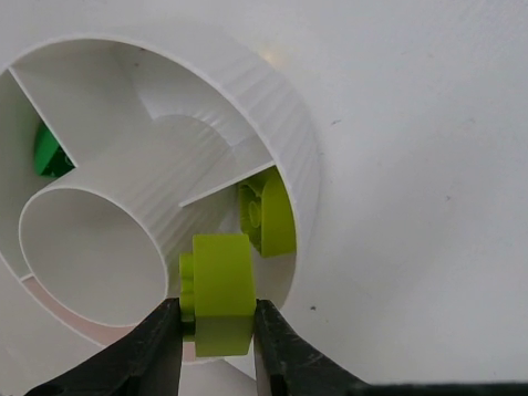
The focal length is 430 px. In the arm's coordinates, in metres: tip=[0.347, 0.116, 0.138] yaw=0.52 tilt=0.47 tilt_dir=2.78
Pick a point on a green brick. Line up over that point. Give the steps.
Green brick: pixel (49, 155)
Where the gripper would land: (217, 308)
Gap right in the image ≈ -0.105 m
Gap up in the image ≈ 0.029 m
Image right, in the arm's axes = (cos(yaw), sin(yaw)) = (cos(0.52), sin(0.52)) = (0.868, 0.497)
Image up, in the arm's axes = (-sin(yaw), cos(yaw)) = (-0.497, 0.868)
Move = gap right · image right + gap up · image up = -0.105 · (0.868, 0.497) + 0.029 · (-0.497, 0.868) = (-0.106, -0.027) m
New position = tip + move = (0.347, 0.116) + (-0.106, -0.027) = (0.241, 0.089) m
Distance to move = √((-0.106)² + (-0.027)²) = 0.109 m
Lined up before moving (within 0.02 m)? 0.109 ≥ 0.02, so no
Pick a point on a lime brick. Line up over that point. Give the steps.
Lime brick: pixel (223, 280)
Where the gripper would land: (217, 308)
Gap right in the image ≈ 0.003 m
Gap up in the image ≈ 0.012 m
Image right, in the arm's axes = (cos(yaw), sin(yaw)) = (cos(0.52), sin(0.52)) = (0.868, 0.497)
Image up, in the arm's axes = (-sin(yaw), cos(yaw)) = (-0.497, 0.868)
Move = gap right · image right + gap up · image up = 0.003 · (0.868, 0.497) + 0.012 · (-0.497, 0.868) = (-0.003, 0.012) m
New position = tip + move = (0.347, 0.116) + (-0.003, 0.012) = (0.344, 0.128) m
Distance to move = √((-0.003)² + 0.012²) = 0.012 m
Lined up before moving (within 0.02 m)? 0.012 < 0.02, so yes
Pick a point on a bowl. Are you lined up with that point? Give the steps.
Bowl: pixel (287, 123)
Where the gripper would land: (217, 308)
Gap right in the image ≈ 0.011 m
Gap up in the image ≈ 0.051 m
Image right, in the arm's axes = (cos(yaw), sin(yaw)) = (cos(0.52), sin(0.52)) = (0.868, 0.497)
Image up, in the arm's axes = (-sin(yaw), cos(yaw)) = (-0.497, 0.868)
Move = gap right · image right + gap up · image up = 0.011 · (0.868, 0.497) + 0.051 · (-0.497, 0.868) = (-0.016, 0.050) m
New position = tip + move = (0.347, 0.116) + (-0.016, 0.050) = (0.331, 0.166) m
Distance to move = √((-0.016)² + 0.050²) = 0.052 m
Lined up (within 0.02 m)? 0.052 ≥ 0.02, so no
